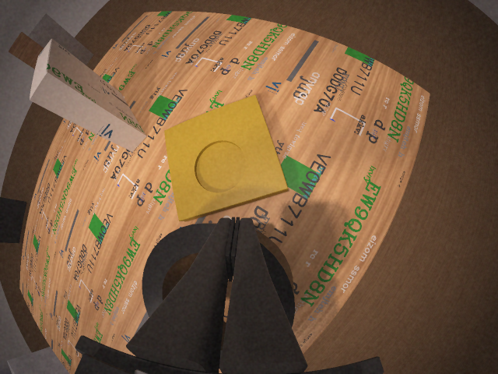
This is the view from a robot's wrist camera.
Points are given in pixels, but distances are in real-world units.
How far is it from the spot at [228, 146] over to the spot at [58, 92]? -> 156 mm
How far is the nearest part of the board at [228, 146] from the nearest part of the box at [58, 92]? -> 34 mm
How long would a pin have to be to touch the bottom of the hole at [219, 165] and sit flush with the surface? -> 4 mm
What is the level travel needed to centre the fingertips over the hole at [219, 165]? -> 60 mm
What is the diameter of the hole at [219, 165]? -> 46 mm
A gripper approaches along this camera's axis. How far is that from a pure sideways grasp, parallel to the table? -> 76 deg
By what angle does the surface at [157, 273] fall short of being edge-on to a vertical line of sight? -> 90 deg
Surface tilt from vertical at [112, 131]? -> 0 deg
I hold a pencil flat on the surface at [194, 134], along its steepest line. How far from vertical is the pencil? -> 90 deg
